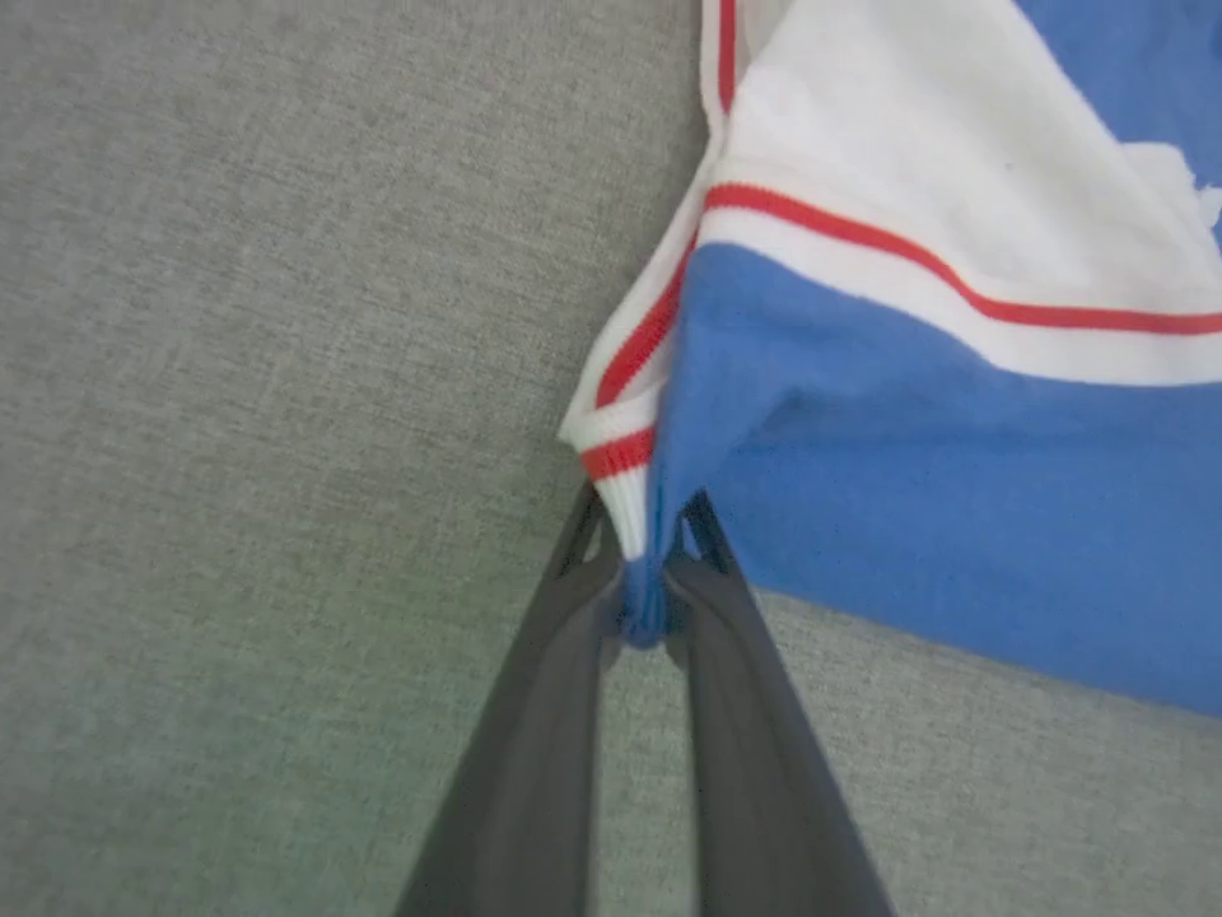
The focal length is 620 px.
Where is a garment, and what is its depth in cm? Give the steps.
Location: (1011, 441)
Opposite edges: (1002, 659), (1094, 113)
Apparent span = sqrt((1094 - 1002)^2 + (659 - 113)^2) = 554 px
Physical span ≈ 12.1 cm
Distance = focal length * physical span / apparent span = 620 * 12.1 / 554 = 13.5 cm
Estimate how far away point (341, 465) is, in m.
0.109
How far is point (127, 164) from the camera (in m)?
0.110
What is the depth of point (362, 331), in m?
0.114
